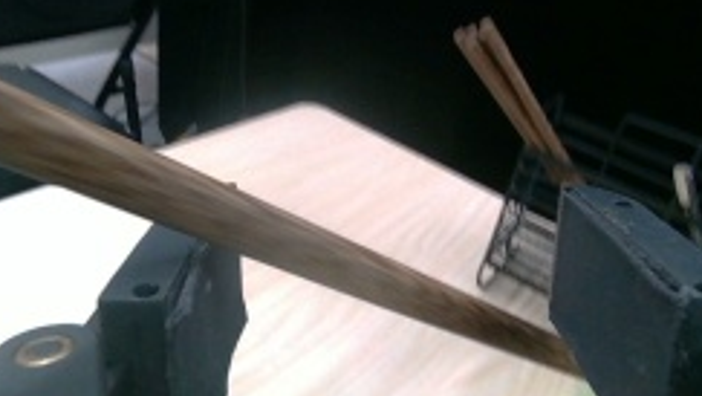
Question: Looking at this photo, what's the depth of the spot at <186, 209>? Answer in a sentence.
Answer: The spot at <186, 209> sits about 7.1 centimeters away.

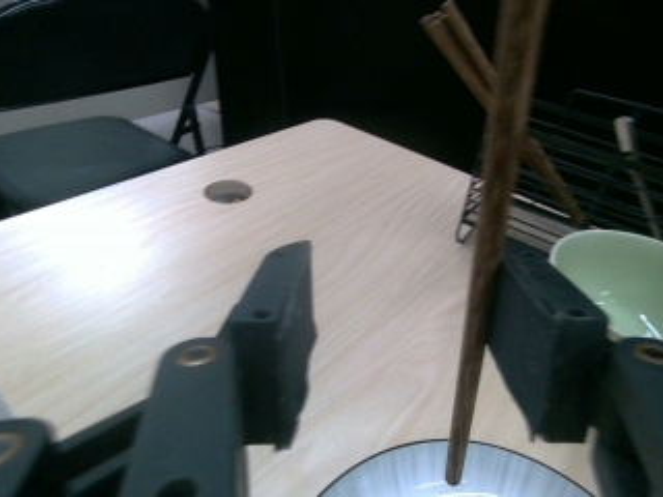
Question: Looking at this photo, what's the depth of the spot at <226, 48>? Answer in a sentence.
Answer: The spot at <226, 48> sits about 139.4 centimeters away.

